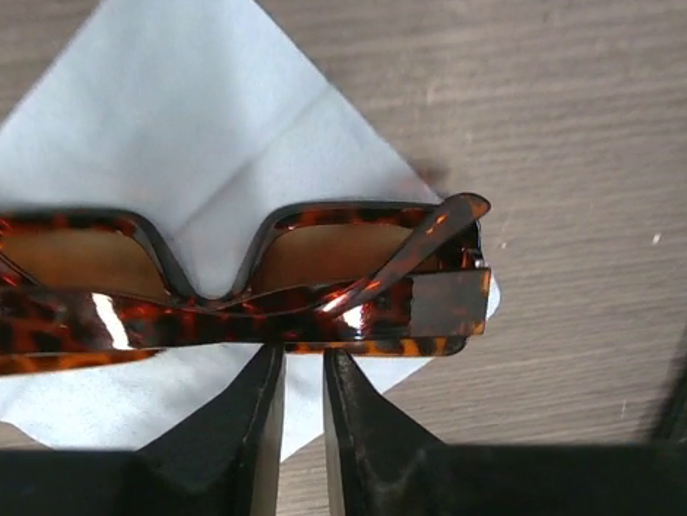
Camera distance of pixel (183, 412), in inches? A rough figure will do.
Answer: about 7 in
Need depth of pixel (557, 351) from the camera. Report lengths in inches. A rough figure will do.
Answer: about 7 in
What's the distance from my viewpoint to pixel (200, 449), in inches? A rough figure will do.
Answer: about 3 in
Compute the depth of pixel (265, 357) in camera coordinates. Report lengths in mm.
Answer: about 132 mm
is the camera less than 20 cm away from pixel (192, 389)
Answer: yes
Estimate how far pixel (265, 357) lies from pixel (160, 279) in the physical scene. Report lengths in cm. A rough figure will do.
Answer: about 4 cm
